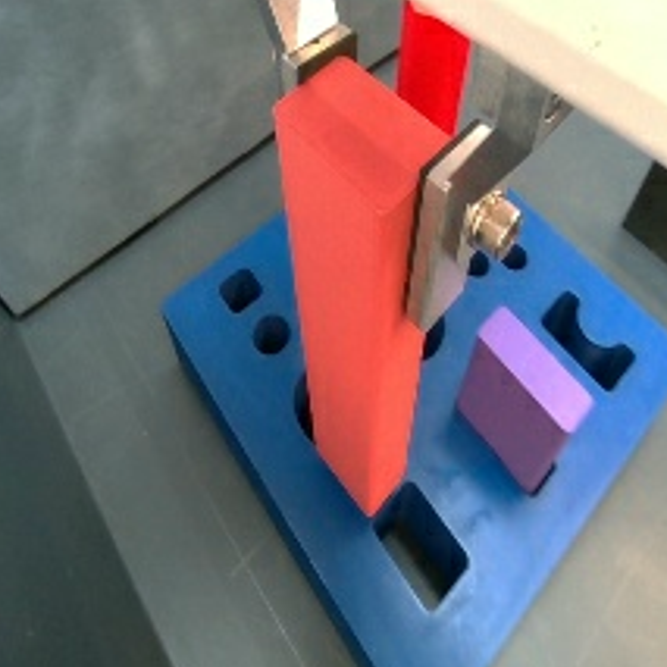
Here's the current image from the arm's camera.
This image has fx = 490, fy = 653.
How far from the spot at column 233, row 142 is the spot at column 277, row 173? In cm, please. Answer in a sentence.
The estimated distance from the spot at column 233, row 142 to the spot at column 277, row 173 is 4.2 centimetres.
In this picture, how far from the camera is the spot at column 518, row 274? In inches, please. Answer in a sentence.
In camera coordinates, the spot at column 518, row 274 has a depth of 12.3 inches.
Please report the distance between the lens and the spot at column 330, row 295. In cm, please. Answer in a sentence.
The z-distance from the camera to the spot at column 330, row 295 is 15.9 centimetres.
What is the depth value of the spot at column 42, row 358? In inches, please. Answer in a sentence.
From where the picture was taken, the spot at column 42, row 358 is about 13.5 inches away.
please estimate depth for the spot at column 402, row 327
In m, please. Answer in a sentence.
Seen from the camera, the spot at column 402, row 327 lies at a depth of 0.158 metres.
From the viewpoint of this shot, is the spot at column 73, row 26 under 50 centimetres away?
Yep.
